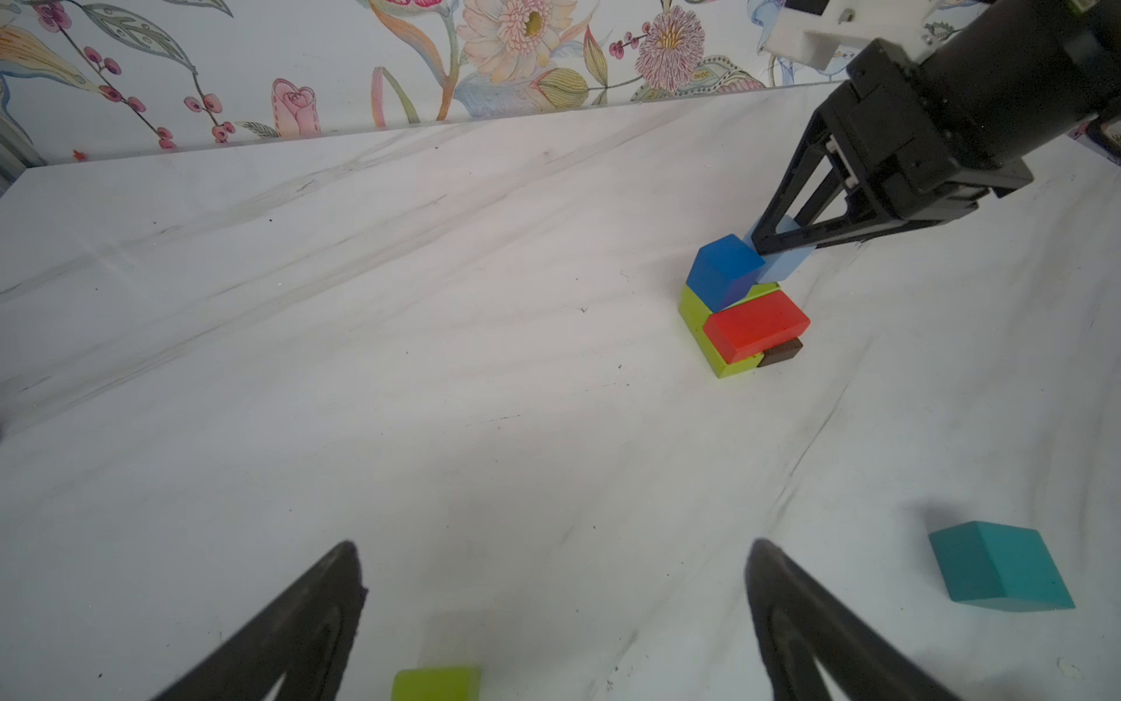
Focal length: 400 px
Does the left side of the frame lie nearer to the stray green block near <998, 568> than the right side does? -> no
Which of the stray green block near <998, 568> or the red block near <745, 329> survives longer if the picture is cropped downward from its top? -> the stray green block
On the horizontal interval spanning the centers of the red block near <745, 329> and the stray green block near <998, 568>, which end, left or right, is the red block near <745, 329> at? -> left
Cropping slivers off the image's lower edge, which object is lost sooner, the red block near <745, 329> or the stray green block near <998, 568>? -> the stray green block
